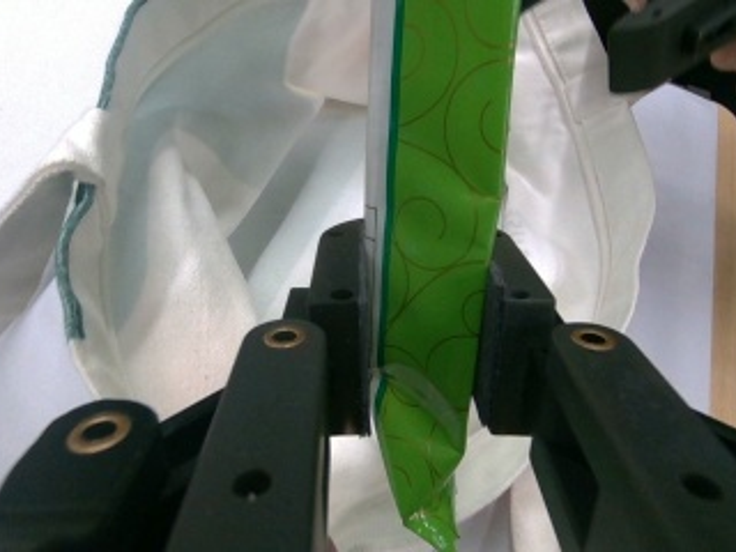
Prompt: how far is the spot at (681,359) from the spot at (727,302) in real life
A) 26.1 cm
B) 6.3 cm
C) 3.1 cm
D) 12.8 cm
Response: B

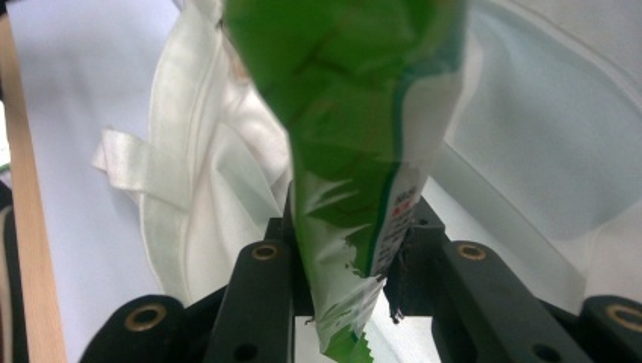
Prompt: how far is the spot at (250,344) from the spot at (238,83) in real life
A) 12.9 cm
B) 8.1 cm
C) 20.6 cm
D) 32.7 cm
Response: C

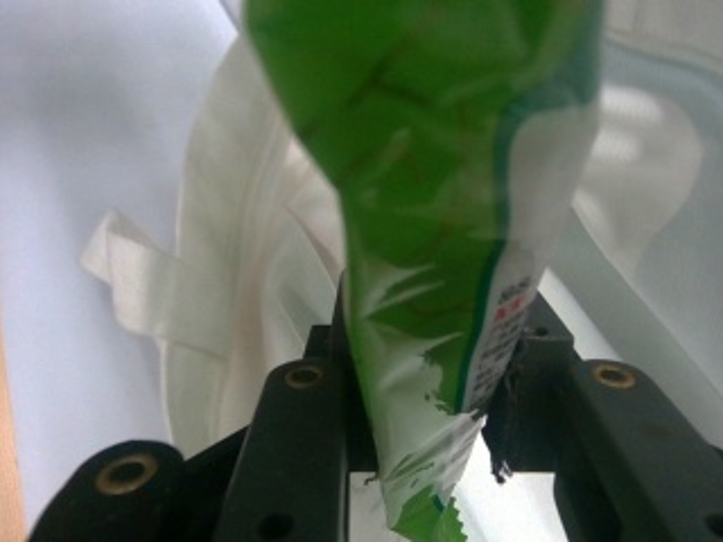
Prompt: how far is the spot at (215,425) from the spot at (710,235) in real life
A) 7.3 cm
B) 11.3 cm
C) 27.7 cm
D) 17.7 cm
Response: D

